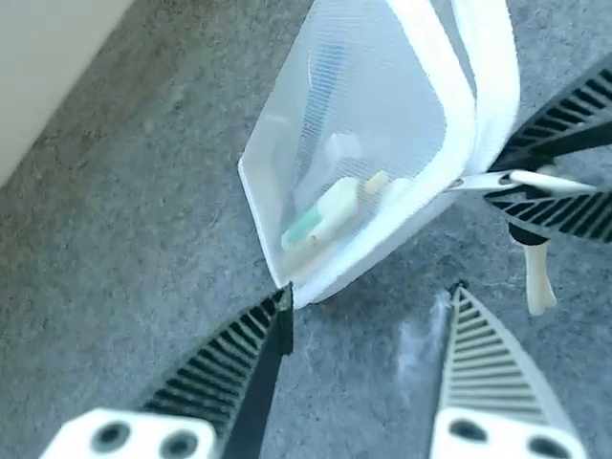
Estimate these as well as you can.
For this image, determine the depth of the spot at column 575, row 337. 9.7 inches
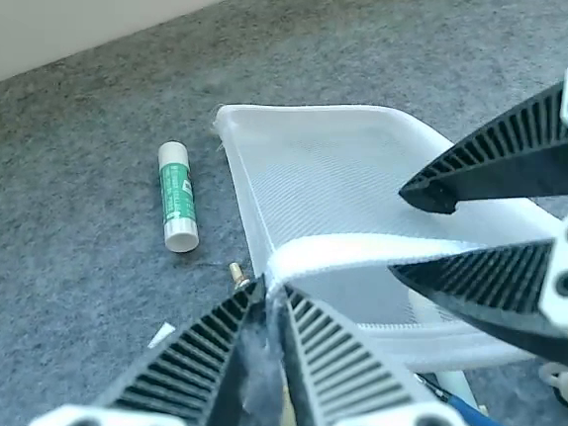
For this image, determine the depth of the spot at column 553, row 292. 3.7 inches
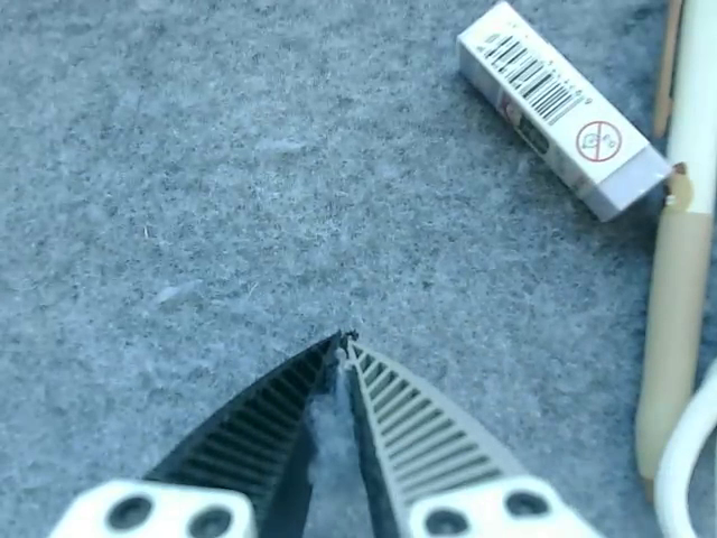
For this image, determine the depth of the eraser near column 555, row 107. 4.8 inches
